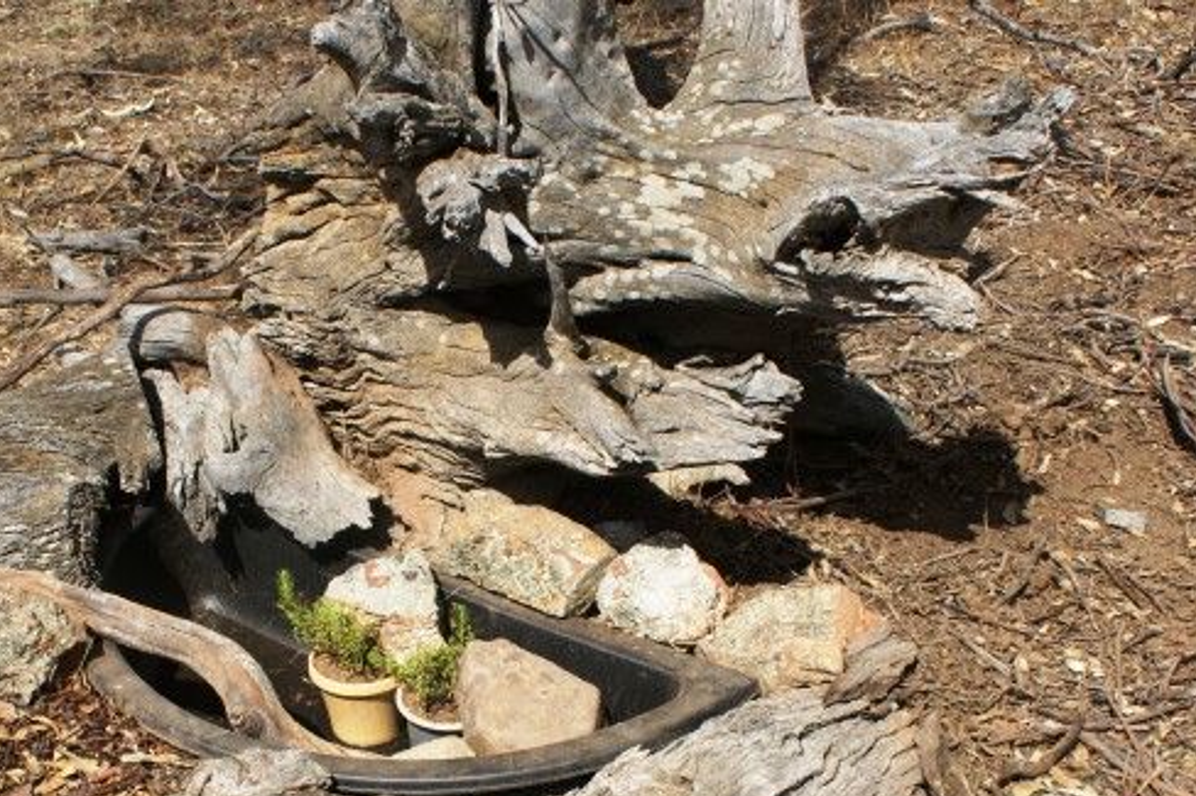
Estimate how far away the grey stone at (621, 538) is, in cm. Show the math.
Opposite edges: (594, 532), (649, 532)
True span: about 16.2 cm
Apparent span = 649 - 594 = 55 px
Focal length: about 1470 px
Distance from the camera = focal length * true span / apparent span = 1470 * 16.2 / 55 = 433.0 cm
